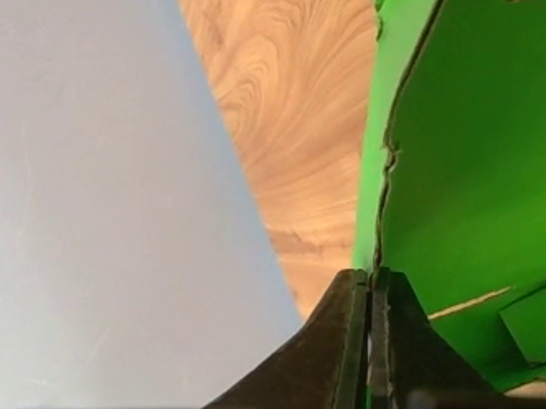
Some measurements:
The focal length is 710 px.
- the surface at x=454, y=299 camera distance: 0.19 m.
- depth reading for the surface at x=47, y=337: 0.68 m.
- distance from the surface at x=178, y=188 to the surface at x=94, y=103: 0.11 m.
- range to the surface at x=58, y=162: 0.69 m.
- the surface at x=178, y=188 depth (from camera): 0.70 m.
- farther item, the surface at x=94, y=103 vs the surface at x=307, y=157: The surface at x=94, y=103.
- 3D distance between the surface at x=47, y=337 and the surface at x=178, y=370: 0.12 m.
